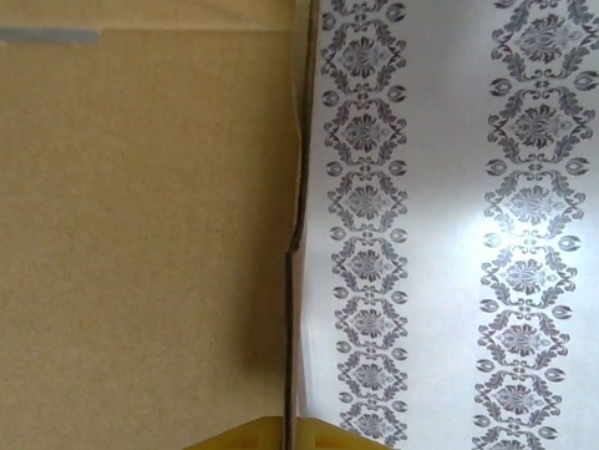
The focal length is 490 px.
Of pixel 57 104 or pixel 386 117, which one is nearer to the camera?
pixel 57 104

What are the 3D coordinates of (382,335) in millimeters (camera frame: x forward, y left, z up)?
(467, -80, -107)

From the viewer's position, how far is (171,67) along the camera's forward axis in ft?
0.369

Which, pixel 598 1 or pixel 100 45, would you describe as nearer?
pixel 100 45

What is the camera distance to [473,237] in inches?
16.20

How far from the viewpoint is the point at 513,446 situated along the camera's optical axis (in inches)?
17.65

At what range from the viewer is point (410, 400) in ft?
1.562

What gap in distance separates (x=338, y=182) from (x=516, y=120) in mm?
149

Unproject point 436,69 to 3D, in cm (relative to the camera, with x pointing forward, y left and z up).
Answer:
(38.6, -10.5, 11.9)

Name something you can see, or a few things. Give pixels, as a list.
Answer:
- panel [82, 263]

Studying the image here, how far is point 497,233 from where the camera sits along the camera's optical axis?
40.3 cm

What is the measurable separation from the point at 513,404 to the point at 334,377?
17.0cm

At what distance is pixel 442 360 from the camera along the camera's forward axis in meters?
0.452

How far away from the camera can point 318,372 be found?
0.506 metres

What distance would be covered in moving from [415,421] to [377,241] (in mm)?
191

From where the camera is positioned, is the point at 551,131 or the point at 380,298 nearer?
the point at 551,131

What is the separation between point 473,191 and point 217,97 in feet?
1.084

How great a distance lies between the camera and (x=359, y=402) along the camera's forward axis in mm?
499
